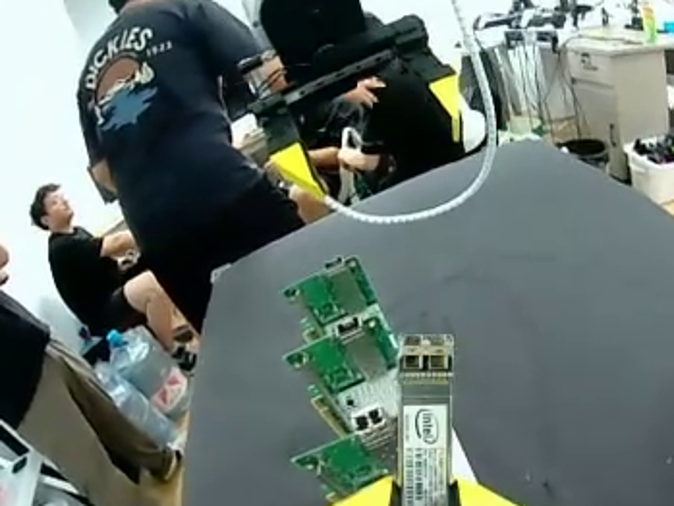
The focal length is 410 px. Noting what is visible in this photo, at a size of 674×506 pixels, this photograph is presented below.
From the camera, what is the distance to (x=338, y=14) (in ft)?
0.821

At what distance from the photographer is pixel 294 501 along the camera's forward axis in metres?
0.315

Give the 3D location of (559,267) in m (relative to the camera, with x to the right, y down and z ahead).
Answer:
(0.249, 0.010, 0.412)

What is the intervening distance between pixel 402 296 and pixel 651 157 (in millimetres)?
1762

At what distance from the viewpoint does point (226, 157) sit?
89.1 centimetres

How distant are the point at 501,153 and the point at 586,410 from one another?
57.2 centimetres

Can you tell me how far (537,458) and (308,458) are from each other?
19.3cm

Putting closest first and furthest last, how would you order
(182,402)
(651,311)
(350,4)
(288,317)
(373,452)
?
(373,452) < (350,4) < (651,311) < (288,317) < (182,402)

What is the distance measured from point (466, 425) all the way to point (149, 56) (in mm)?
905

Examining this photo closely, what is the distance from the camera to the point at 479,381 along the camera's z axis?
1.110 feet

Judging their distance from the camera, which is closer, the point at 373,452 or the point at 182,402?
the point at 373,452

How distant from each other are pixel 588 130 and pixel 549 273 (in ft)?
6.306

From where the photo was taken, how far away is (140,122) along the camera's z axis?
0.796 metres

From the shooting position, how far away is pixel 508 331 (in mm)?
371

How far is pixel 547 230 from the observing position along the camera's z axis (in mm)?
476

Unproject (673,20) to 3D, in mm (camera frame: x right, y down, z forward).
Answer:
(2128, -1820, 1767)

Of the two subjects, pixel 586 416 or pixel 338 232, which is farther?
pixel 338 232

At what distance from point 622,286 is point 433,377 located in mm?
365

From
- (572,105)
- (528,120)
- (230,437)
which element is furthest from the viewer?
(528,120)

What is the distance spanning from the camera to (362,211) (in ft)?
2.397

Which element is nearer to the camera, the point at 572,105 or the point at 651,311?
the point at 651,311

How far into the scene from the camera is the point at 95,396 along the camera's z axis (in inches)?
43.71

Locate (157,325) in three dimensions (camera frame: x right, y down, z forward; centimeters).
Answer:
(-87.5, 30.4, 180.2)
